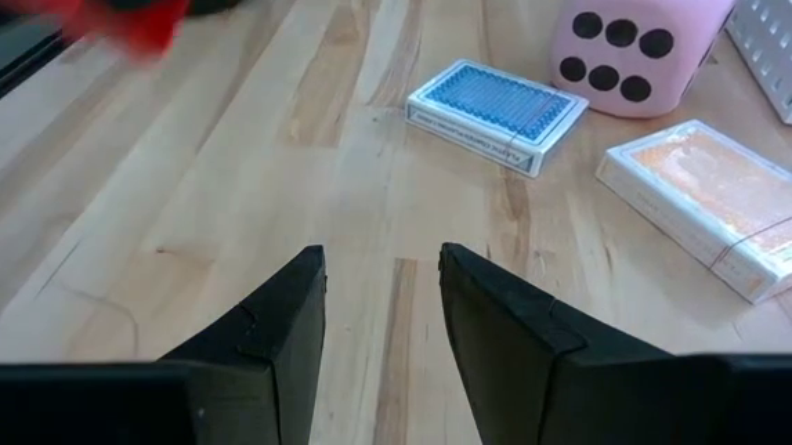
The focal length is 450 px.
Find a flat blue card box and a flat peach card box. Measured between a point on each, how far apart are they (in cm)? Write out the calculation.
Flat blue card box: at (496, 112), depth ≈ 26.7 cm
Flat peach card box: at (712, 202), depth ≈ 20.7 cm
Gap in the image plane ≈ 9.6 cm
Depth gap = 26.7 − 20.7 = 6.0 cm
Distance = √(gap in the image plane² + depth gap²) = √(9.6² + 6.0²) = 11.3 cm
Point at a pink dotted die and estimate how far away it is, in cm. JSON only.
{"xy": [644, 31], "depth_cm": 24.7}
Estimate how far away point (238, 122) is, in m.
0.307
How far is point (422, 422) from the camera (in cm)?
16.4
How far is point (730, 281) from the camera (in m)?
0.195
